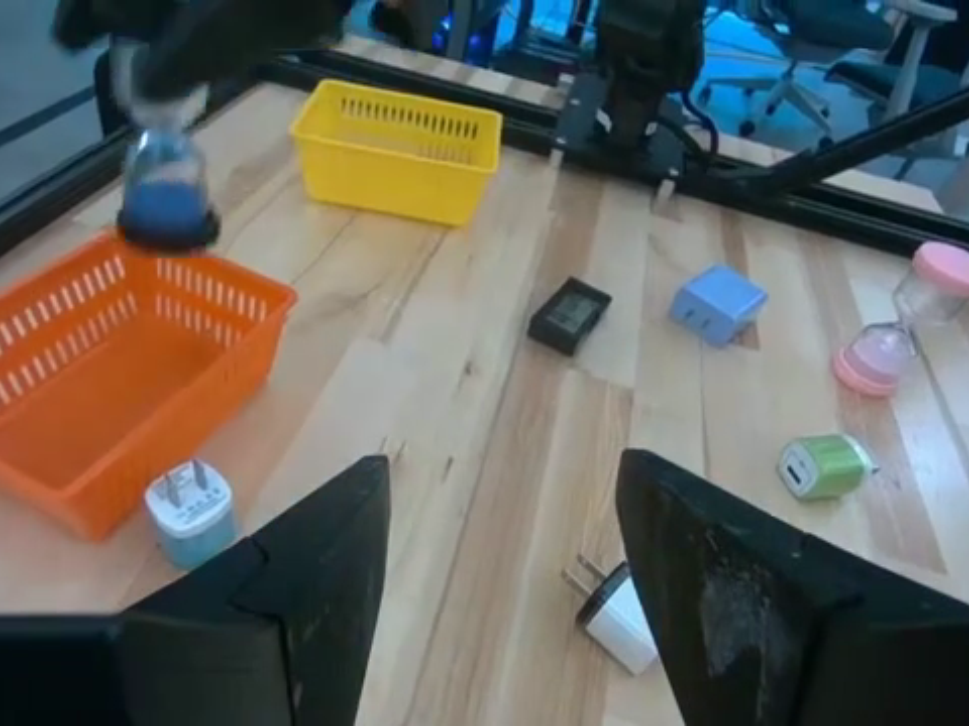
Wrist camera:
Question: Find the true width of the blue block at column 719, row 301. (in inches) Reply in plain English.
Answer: The physical width of the blue block at column 719, row 301 comes out to 1.9 inches.

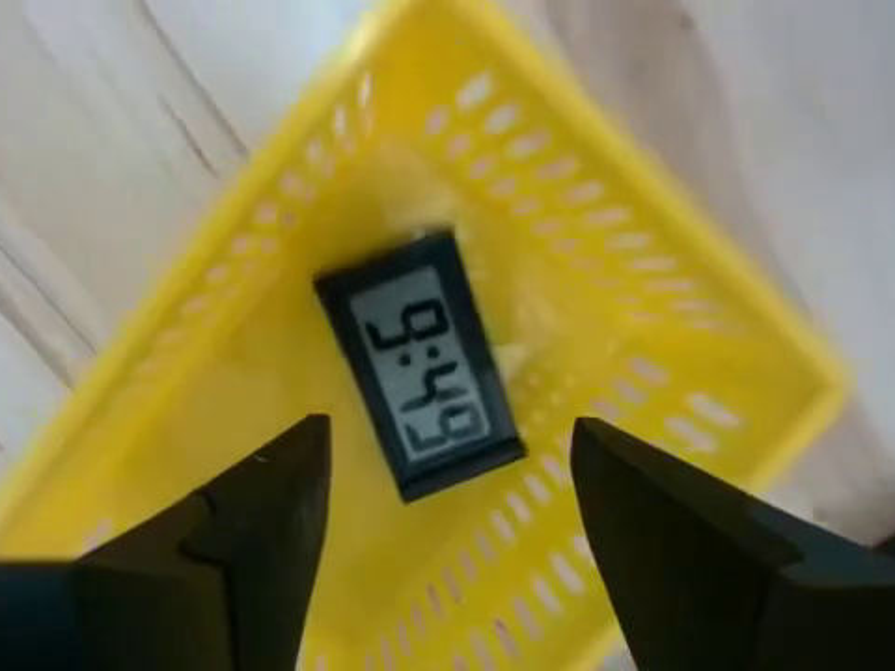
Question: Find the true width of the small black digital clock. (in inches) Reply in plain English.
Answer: The physical width of the small black digital clock comes out to 1.3 inches.

